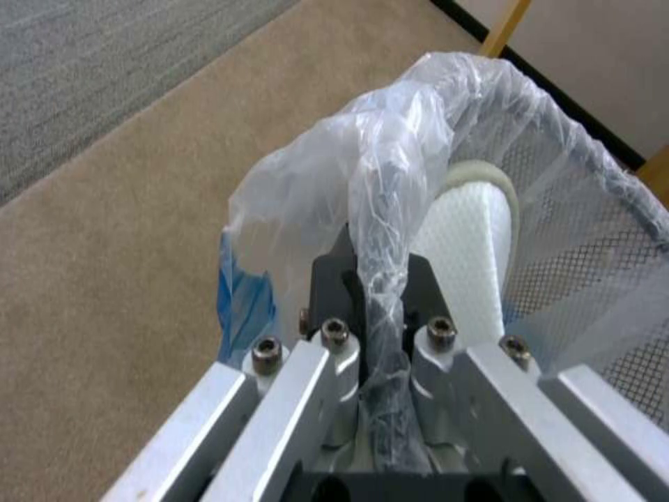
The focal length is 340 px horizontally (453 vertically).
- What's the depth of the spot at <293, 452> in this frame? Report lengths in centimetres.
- 6.8 centimetres
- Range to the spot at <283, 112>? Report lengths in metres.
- 0.744 metres
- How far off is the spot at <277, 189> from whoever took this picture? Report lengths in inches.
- 6.4 inches
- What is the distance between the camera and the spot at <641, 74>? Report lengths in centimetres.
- 120.3 centimetres
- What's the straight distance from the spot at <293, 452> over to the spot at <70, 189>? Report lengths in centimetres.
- 58.6 centimetres
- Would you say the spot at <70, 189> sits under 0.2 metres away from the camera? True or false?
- false
